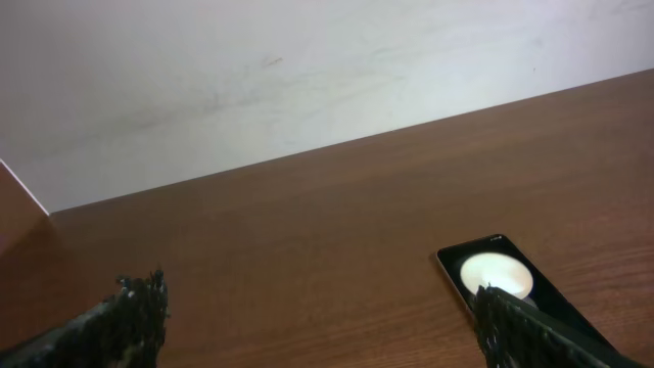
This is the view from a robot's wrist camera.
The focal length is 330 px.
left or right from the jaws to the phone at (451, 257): right
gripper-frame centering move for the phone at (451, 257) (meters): 0.121 to the right, 0.134 down
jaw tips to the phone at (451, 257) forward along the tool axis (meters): 0.190
